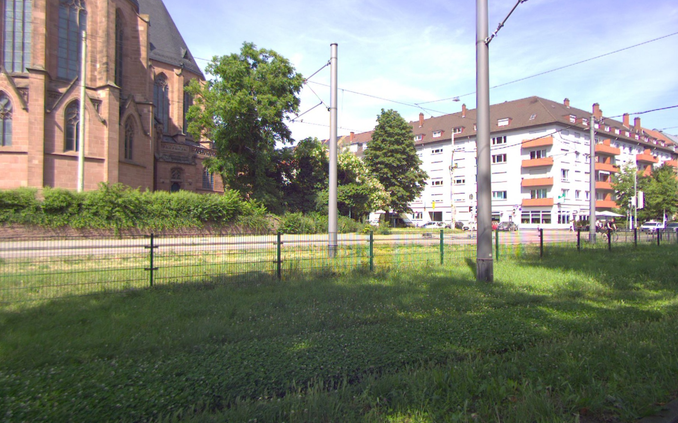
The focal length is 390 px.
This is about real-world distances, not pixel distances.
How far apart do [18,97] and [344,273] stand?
31.0m

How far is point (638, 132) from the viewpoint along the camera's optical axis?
2997 inches

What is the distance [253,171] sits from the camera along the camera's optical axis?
124 ft

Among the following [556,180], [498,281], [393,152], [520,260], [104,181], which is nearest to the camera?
[498,281]

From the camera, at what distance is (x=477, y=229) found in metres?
8.56

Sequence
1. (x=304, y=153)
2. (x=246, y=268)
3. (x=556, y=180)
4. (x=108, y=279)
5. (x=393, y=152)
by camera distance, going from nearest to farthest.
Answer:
(x=108, y=279) → (x=246, y=268) → (x=304, y=153) → (x=393, y=152) → (x=556, y=180)

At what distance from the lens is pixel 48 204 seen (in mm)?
23397

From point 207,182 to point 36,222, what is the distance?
2687 centimetres

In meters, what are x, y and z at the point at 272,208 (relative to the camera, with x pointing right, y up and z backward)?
(-6.77, 0.28, -38.59)

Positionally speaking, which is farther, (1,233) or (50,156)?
(50,156)

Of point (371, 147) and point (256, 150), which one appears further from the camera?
point (371, 147)

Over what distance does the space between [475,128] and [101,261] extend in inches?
457

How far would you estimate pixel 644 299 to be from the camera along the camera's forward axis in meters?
6.59

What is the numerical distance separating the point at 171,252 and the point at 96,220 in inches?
538

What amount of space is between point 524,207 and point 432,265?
55.9m

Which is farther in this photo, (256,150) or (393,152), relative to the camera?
(393,152)

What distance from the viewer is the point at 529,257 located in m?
12.5

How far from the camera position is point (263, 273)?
27.9 feet

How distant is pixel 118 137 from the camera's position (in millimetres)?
31849

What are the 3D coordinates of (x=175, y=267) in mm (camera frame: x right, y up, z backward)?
(-4524, -1497, -10505)

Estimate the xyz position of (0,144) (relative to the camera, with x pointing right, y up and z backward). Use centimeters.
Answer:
(-2444, 466, -2704)

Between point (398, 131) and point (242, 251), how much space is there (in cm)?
4242

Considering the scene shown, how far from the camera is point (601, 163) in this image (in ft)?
209
